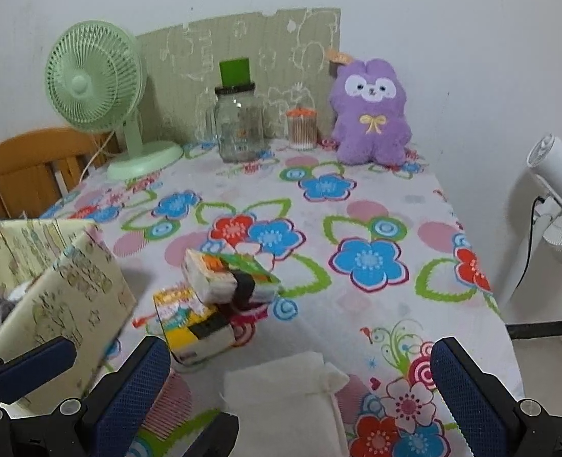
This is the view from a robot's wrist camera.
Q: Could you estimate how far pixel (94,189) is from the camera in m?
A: 0.554m.
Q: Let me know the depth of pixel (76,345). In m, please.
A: 0.194m.
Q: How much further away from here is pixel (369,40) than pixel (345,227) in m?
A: 0.162m.
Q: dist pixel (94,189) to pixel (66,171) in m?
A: 0.351m.
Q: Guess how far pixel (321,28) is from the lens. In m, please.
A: 0.531m.
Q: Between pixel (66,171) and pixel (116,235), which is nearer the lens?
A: Pixel (116,235).
